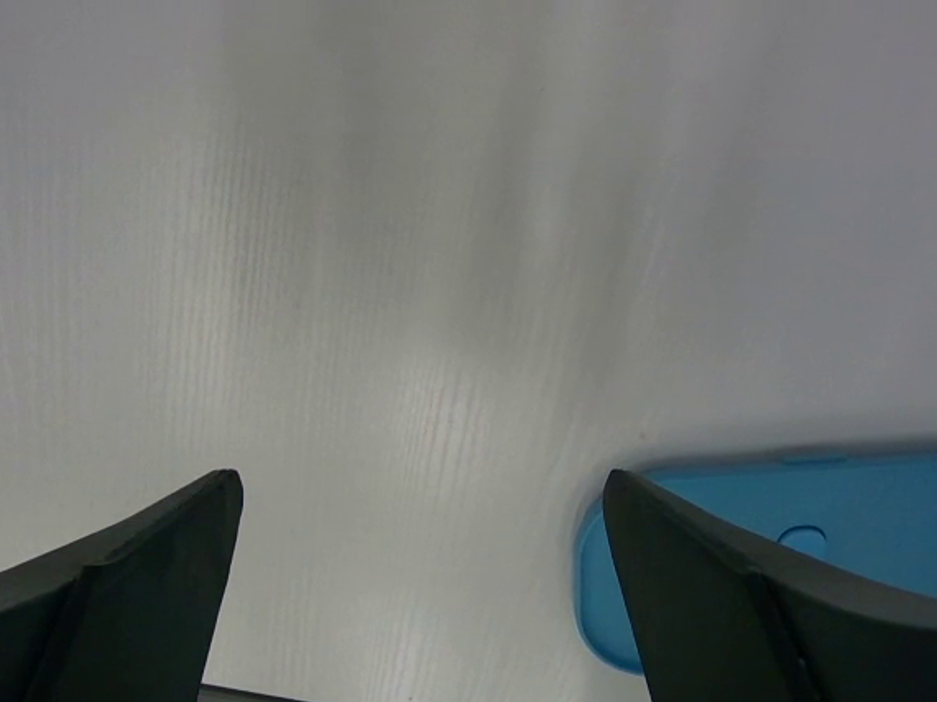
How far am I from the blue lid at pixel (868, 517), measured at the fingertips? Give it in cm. The blue lid at pixel (868, 517) sits 21.4 centimetres from the gripper's fingertips.
